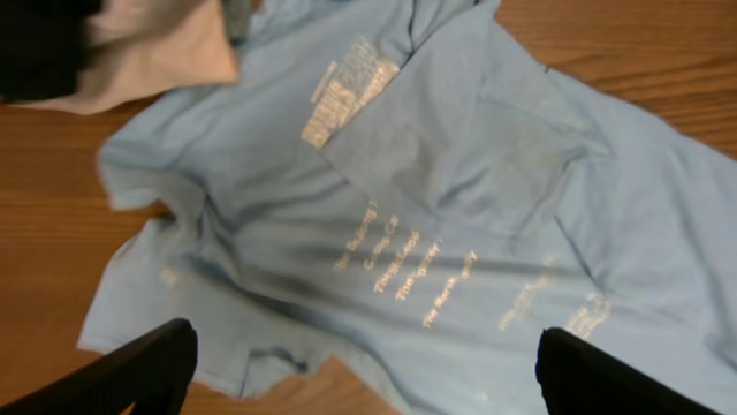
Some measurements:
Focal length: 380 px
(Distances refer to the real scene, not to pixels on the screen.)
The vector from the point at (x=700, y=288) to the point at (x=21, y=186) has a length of 58.0 cm.
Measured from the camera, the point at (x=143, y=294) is 31.4 cm away.
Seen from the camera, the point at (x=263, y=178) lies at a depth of 30.1 cm.
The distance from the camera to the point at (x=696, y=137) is 30.5 cm.
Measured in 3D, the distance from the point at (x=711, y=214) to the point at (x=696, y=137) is 6.9 cm.
